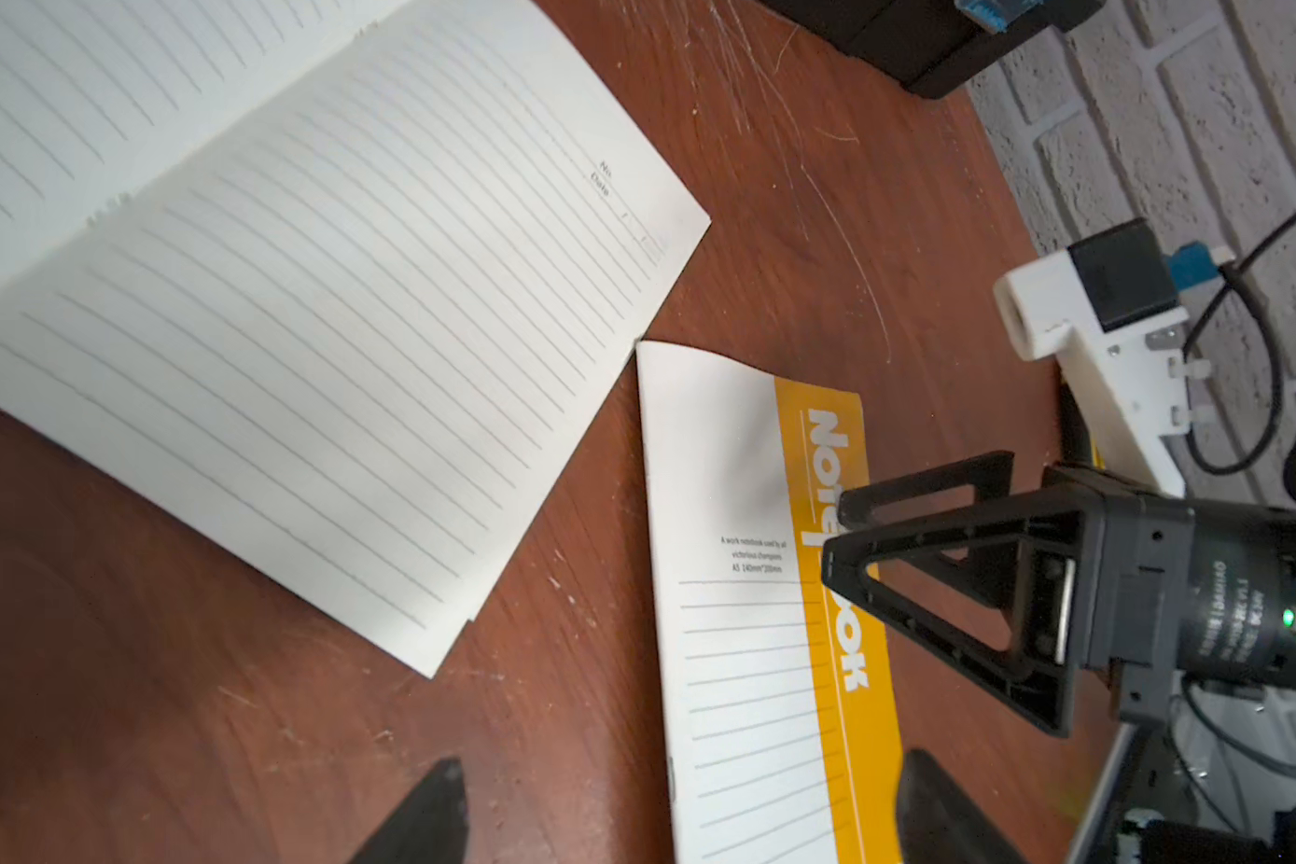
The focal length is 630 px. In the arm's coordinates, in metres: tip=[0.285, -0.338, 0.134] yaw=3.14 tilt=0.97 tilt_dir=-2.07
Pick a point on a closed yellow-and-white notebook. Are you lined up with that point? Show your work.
Closed yellow-and-white notebook: at (758, 697)
Spot straight below the gripper: (456, 719)
Offset right in the image: about 0.116 m
Offset up in the image: about 0.002 m
Image right, in the arm's axes = (cos(yaw), sin(yaw)) = (cos(3.14), sin(3.14)) = (-1.000, 0.002)
Image up, in the arm's axes = (-sin(yaw), cos(yaw)) = (-0.002, -1.000)
Move = offset right * image right + offset up * image up = 0.116 * (-1.000, 0.002) + 0.002 * (-0.002, -1.000) = (-0.116, -0.002) m
Goal = tip + move = (0.285, -0.338) + (-0.116, -0.002) = (0.169, -0.340) m
Distance to move = sqrt((-0.116)^2 + (-0.002)^2) = 0.116 m
Lined up (within 0.02 m)? 0.116 >= 0.02, so no
